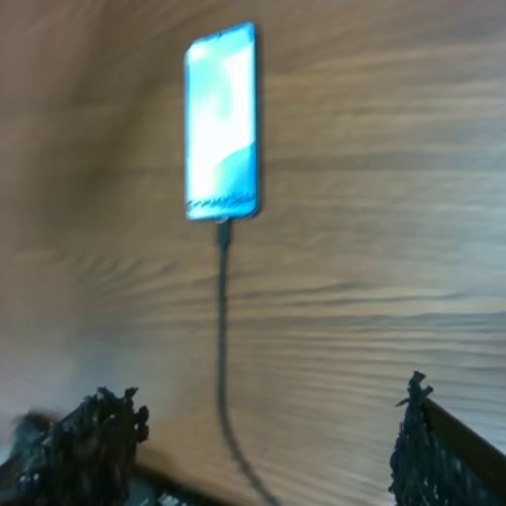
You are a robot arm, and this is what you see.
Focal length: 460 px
Operator: Find: distance between gripper tips and the phone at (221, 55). I need it in cm.
Robot: 35.2 centimetres
